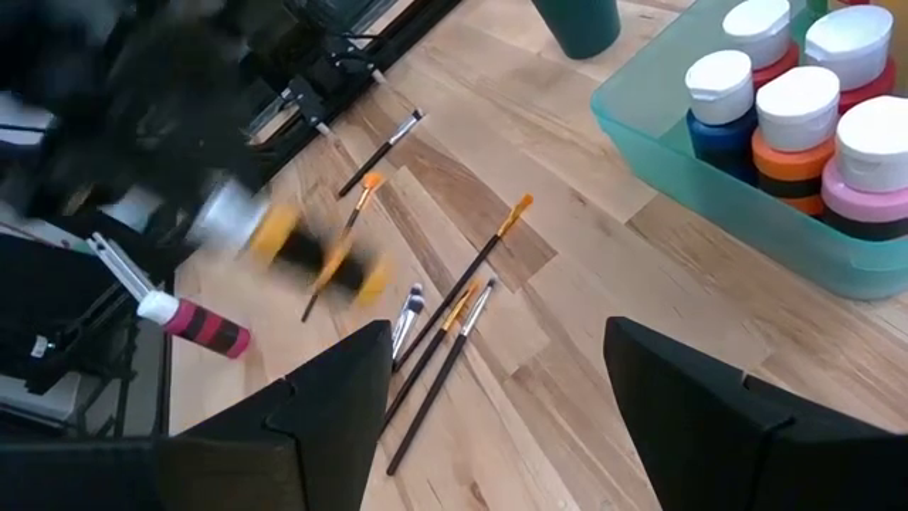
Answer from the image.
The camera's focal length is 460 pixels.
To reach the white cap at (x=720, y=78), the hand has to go right.
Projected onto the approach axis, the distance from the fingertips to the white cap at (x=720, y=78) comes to 4.7 inches.
